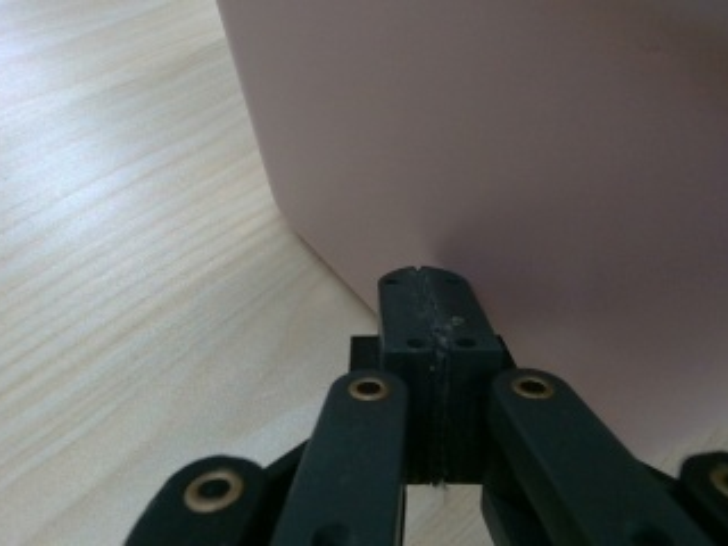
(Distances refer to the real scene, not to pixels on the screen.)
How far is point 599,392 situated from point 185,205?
0.162 metres

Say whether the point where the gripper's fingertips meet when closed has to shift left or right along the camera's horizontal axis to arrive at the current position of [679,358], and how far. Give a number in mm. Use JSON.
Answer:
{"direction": "right", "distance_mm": 32}

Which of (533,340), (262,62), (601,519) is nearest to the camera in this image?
(601,519)

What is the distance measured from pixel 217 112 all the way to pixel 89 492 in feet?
0.532

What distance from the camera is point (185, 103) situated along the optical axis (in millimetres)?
231

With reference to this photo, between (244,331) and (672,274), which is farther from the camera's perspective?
(244,331)

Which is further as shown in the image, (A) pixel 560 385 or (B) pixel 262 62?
(B) pixel 262 62

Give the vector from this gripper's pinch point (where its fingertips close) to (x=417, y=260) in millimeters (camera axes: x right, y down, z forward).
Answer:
(-1, -9, 5)

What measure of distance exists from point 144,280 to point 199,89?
110mm

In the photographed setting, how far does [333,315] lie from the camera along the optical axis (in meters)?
0.165

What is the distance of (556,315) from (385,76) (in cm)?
5.1

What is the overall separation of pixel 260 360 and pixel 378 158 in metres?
0.084

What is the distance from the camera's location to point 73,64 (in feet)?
0.820

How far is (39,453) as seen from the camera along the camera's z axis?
0.459 feet

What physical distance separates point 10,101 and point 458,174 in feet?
0.801

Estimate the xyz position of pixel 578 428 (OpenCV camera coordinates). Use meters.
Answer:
(0.028, 0.020, 0.062)

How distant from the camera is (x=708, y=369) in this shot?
6.8 cm

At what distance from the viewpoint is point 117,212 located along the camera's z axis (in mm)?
192

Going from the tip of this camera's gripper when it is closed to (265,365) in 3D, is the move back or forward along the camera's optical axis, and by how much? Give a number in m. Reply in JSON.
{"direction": "forward", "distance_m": 0.042}

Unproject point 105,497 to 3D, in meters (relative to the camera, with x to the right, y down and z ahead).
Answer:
(-0.069, 0.060, 0.133)

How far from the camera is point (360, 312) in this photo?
165 millimetres

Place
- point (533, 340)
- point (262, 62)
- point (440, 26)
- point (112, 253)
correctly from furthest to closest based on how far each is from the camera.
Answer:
point (112, 253)
point (262, 62)
point (533, 340)
point (440, 26)

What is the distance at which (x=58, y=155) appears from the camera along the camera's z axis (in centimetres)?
21.1

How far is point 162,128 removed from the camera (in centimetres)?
22.1

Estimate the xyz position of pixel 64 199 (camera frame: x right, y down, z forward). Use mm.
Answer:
(-118, -29, 197)

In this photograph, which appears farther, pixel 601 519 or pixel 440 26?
pixel 440 26

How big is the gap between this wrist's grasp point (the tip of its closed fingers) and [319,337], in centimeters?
5.7
